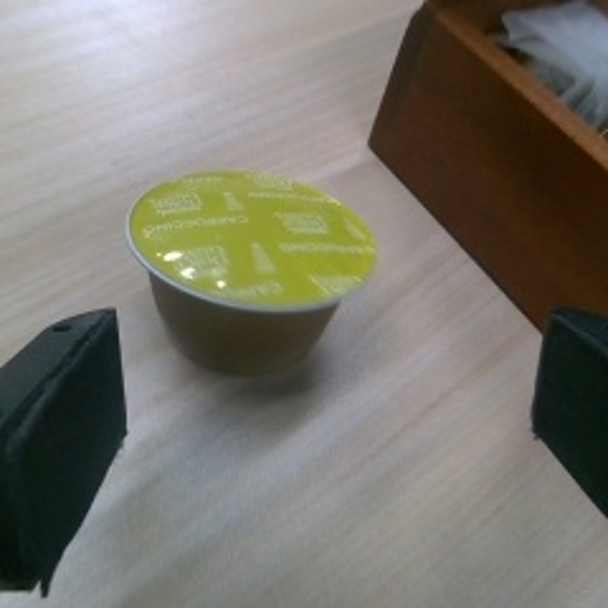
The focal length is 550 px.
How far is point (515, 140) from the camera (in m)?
0.132
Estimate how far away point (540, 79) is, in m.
0.140
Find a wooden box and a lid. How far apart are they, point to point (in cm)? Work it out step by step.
Wooden box: at (553, 203), depth ~ 13.1 cm
Lid: at (244, 236), depth ~ 11.0 cm
Gap in the image plane ~ 7.4 cm
Depth gap = 13.1 - 11.0 = 2.1 cm
Total distance = sqrt(gap in the image plane**2 + depth gap**2) = sqrt(7.4**2 + 2.1**2) = 7.7 cm
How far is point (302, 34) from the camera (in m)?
0.203
